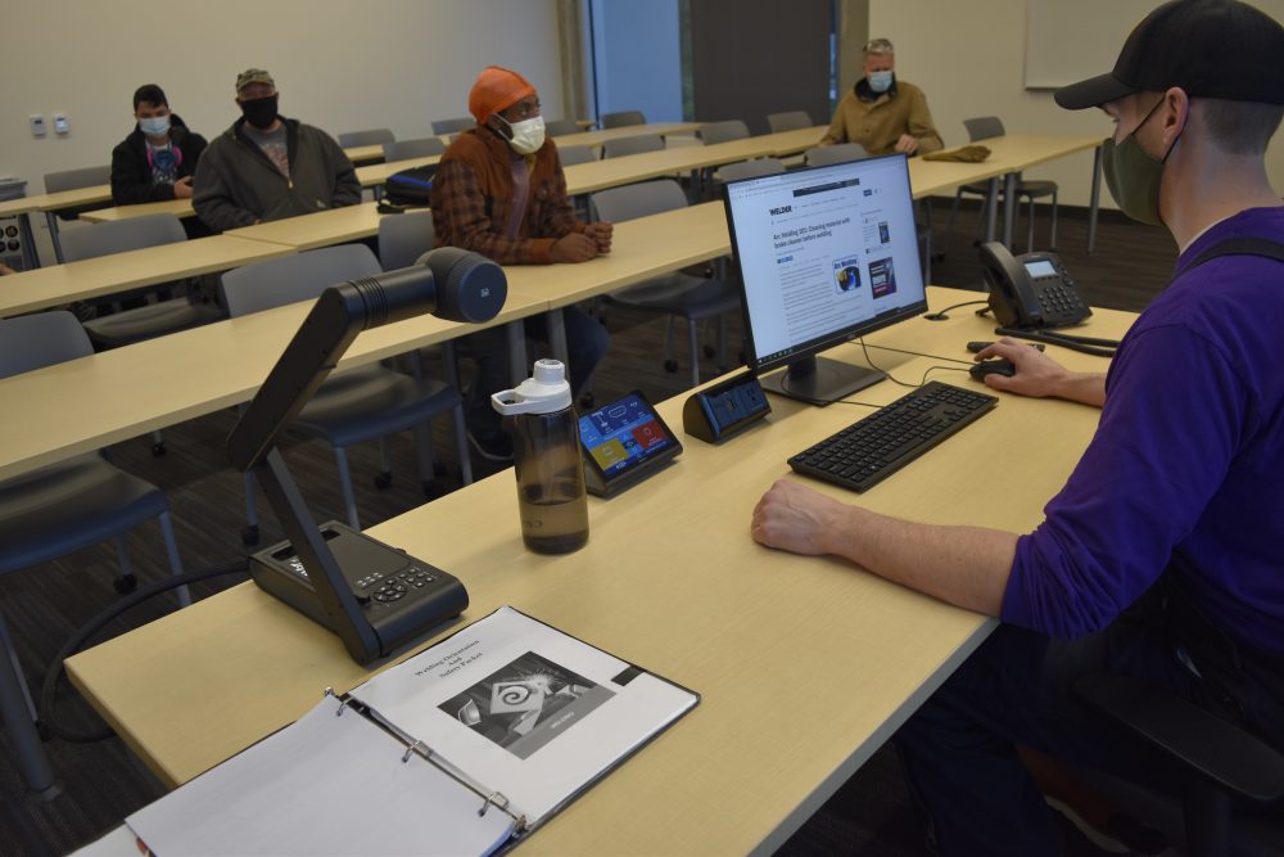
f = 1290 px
Prompt: How much length does the water bottle at pixel x=547, y=460 have? Tell me briefly.
Response: It's 0.25 metres long.

Prompt: Tell me how wide the printed page in binder at pixel x=523, y=708 is. Tell me briefly.
Response: I'd say 0.22 metres.

Prompt: Please report the distance between the lens and the water bottle at pixel x=547, y=460. Tell me briefly.
Response: Its depth is about 1.70 metres.

Prompt: How far is the printed page in binder at pixel x=523, y=708 from me, looking through this camera? Tell me briefly.
Response: 1.44 metres from the camera.

Prompt: For a two-finger grasp, how wide is the water bottle at pixel x=547, y=460? Tell me briefly.
Response: About 0.09 metres.

